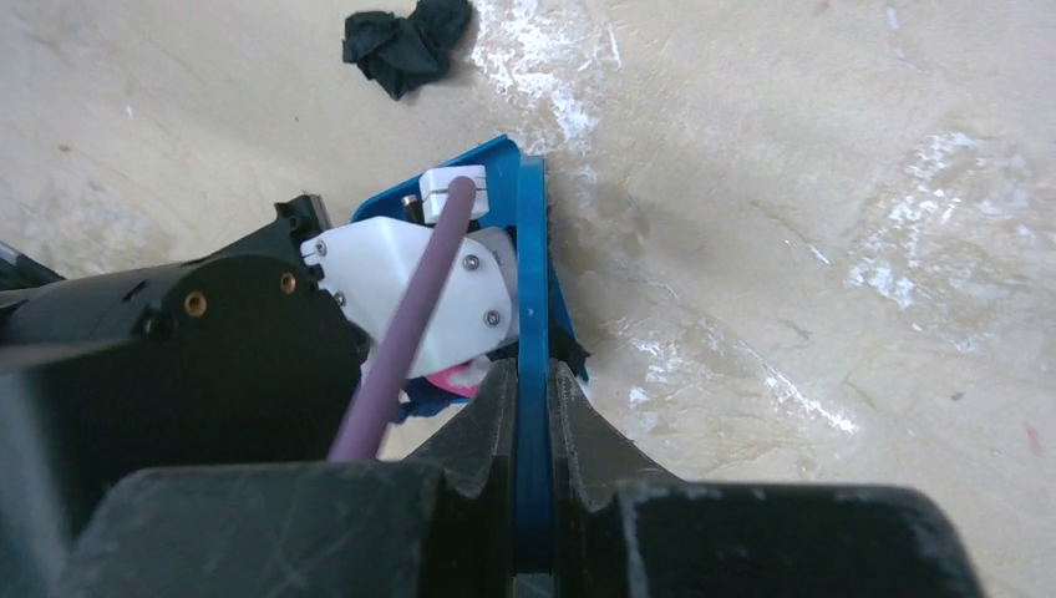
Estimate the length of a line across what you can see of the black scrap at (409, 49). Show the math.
True size ~ 5.7 cm
Opposite edges: (346, 62), (457, 40)
Size in the image = sqrt((457 - 346)**2 + (62 - 40)**2) = 113 px
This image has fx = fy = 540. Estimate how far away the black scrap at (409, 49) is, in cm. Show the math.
Depth = focal length * true size / size in the image = 540 * 5.7 / 113 = 27.2 cm
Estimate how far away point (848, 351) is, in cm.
25.2
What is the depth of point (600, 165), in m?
0.267
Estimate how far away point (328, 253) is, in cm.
19.6
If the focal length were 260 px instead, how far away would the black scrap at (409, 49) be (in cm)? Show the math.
Depth = focal length * true size / size in the image = 260 * 5.7 / 113 = 13.1 cm
